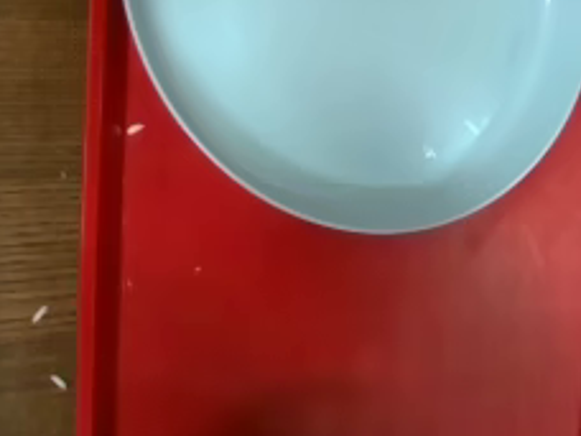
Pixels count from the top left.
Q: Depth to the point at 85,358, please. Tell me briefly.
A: 26.5 cm or so.
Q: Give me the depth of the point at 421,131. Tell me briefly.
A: Close to 30.6 cm.
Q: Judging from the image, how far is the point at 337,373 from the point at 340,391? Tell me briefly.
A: Straight line: 0.7 cm.
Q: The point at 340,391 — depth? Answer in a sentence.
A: The point at 340,391 sits about 30.3 cm away.
